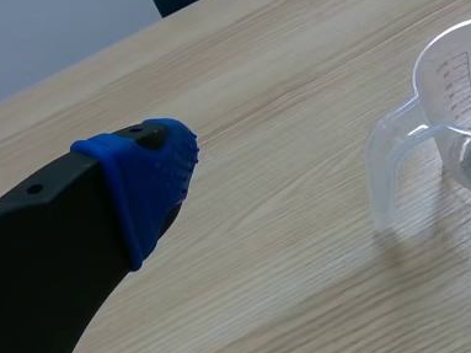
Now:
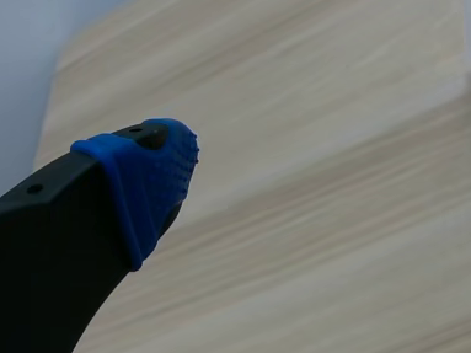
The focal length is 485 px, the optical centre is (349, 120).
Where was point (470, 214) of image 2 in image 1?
out of view
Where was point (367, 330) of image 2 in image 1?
out of view
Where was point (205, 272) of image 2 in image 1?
out of view
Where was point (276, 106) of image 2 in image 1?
[147, 277]
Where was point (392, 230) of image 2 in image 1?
out of view
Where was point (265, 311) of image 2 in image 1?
out of view
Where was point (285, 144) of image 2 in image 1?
[160, 332]
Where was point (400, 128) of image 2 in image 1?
[302, 306]
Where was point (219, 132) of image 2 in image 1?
hidden
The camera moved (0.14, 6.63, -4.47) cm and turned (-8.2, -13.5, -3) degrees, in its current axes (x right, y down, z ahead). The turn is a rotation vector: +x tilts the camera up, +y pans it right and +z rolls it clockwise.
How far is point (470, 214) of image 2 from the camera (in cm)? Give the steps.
Match in image 1: out of view, so can't triangulate
Depth ≈ 30.1 cm
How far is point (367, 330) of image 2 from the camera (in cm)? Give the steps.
Match in image 1: out of view, so can't triangulate
Depth ≈ 28.8 cm
